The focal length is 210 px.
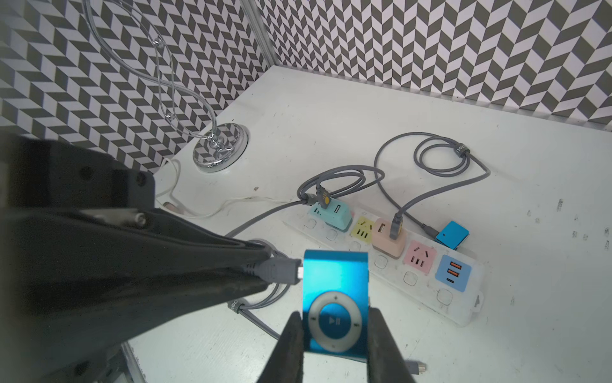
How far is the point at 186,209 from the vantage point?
1.555 ft

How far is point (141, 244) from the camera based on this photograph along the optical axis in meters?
0.077

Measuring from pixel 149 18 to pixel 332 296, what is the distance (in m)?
0.711

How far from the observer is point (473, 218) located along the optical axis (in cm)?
33.3

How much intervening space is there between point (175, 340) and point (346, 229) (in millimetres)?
313

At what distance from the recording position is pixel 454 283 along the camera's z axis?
269 mm

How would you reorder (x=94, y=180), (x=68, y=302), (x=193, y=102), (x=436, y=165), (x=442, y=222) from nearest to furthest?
1. (x=68, y=302)
2. (x=94, y=180)
3. (x=442, y=222)
4. (x=436, y=165)
5. (x=193, y=102)

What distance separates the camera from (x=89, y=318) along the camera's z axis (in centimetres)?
6.9

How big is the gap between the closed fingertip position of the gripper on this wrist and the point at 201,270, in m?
0.062

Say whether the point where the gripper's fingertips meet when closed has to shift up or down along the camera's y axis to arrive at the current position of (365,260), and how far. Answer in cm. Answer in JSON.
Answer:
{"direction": "up", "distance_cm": 2.5}

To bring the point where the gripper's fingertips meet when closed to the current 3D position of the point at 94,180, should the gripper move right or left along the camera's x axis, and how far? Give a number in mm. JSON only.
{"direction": "left", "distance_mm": 117}

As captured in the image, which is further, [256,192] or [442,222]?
[256,192]

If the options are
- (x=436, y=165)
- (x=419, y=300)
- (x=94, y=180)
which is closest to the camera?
(x=94, y=180)

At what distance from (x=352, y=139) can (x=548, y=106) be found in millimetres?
338

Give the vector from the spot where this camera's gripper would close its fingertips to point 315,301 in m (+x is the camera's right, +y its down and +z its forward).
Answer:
(-0.007, -0.008, 0.001)

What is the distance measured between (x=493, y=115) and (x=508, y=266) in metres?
0.284

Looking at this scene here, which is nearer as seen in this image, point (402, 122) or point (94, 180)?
point (94, 180)

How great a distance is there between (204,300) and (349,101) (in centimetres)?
54.7

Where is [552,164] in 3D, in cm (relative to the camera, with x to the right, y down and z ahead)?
(38.8, -5.5, 35.5)

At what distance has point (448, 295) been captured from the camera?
26.5cm

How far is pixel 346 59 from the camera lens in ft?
1.833

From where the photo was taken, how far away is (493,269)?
29.2 cm

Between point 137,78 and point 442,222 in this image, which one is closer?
point 442,222

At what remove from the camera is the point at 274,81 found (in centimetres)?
69.4

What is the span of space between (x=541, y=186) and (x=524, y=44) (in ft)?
0.692

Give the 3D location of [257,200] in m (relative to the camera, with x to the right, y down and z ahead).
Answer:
(-0.129, 0.003, 0.443)

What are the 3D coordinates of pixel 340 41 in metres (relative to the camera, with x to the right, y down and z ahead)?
(0.053, -0.368, 0.534)
